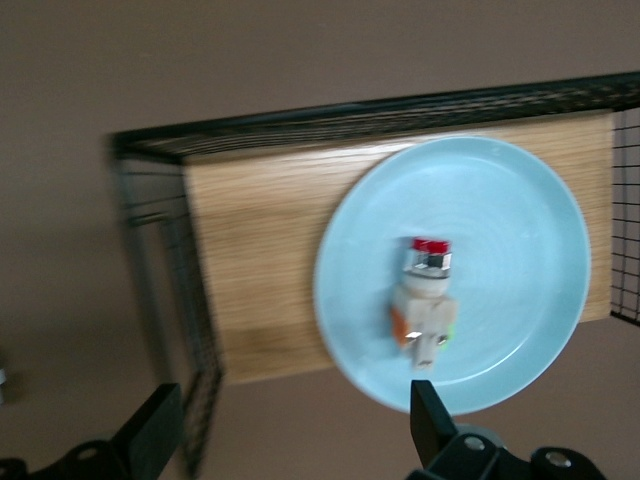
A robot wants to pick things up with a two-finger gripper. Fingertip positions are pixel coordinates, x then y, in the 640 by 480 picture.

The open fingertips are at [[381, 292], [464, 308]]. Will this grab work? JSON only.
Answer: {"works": true}

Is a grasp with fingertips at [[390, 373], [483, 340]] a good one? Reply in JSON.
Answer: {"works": false, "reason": "blocked"}

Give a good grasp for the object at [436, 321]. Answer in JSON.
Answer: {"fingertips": [[378, 306], [465, 308]]}

